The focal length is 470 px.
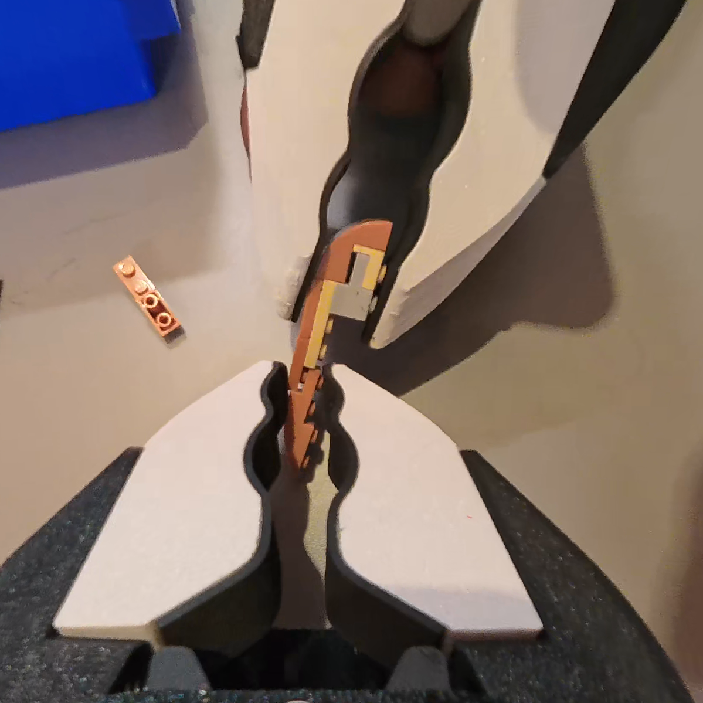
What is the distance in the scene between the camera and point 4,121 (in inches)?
7.83

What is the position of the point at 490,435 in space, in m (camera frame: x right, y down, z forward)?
(0.043, 0.029, 0.155)

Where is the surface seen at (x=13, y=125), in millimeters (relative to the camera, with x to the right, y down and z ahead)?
(-146, -95, 202)

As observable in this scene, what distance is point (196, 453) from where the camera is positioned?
8.7 cm

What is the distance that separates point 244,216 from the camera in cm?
18.8

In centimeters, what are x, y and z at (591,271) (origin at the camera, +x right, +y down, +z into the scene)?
(8.2, -2.6, 18.1)

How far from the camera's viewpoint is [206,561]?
0.214 feet

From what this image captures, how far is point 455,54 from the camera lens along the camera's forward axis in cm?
12.1

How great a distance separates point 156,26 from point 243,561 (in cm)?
19.9

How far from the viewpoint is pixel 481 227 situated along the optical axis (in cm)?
12.1

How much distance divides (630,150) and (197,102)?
0.175 meters

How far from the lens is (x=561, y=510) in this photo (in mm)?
145

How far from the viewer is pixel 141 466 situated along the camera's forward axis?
0.083 m

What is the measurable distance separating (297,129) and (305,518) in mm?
105

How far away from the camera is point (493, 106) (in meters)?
0.117
